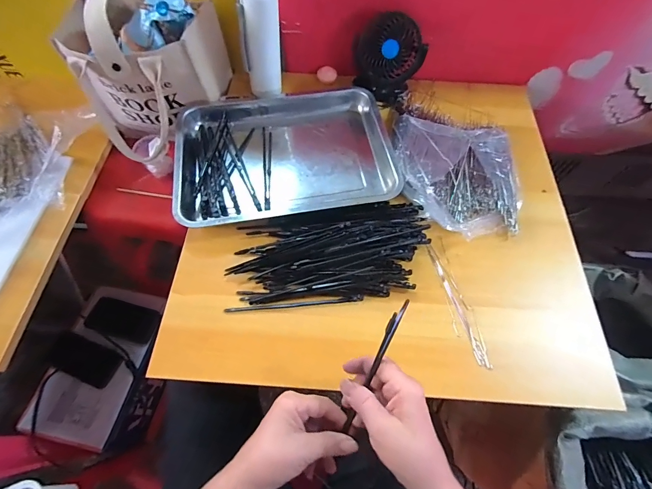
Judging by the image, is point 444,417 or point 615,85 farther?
point 444,417

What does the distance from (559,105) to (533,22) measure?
219 millimetres

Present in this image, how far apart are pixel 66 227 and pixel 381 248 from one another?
1.739 ft

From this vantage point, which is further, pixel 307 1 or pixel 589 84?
pixel 589 84

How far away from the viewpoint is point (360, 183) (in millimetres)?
550

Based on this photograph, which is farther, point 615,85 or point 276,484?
point 615,85

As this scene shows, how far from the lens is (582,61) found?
62.9cm

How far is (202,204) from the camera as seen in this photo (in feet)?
1.695

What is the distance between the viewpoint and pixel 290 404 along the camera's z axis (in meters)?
0.341

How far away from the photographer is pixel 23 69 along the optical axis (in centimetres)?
72.7

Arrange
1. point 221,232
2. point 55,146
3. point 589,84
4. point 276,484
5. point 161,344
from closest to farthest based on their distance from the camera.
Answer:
point 276,484 → point 161,344 → point 221,232 → point 55,146 → point 589,84

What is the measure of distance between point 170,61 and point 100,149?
247 mm

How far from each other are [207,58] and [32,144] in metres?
0.374

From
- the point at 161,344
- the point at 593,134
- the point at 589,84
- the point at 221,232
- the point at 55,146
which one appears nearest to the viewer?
the point at 161,344

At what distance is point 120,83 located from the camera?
53.7 cm

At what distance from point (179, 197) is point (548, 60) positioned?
0.710 meters

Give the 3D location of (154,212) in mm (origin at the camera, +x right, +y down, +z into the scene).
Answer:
(-362, -67, 700)

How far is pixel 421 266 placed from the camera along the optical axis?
0.486 m

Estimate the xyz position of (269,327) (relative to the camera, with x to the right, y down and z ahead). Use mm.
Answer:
(-77, 112, 449)

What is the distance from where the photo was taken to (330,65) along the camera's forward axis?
673mm

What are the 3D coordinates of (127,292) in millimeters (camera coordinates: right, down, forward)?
(-540, 131, 901)

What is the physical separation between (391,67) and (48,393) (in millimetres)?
956

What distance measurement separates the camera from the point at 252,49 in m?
0.565
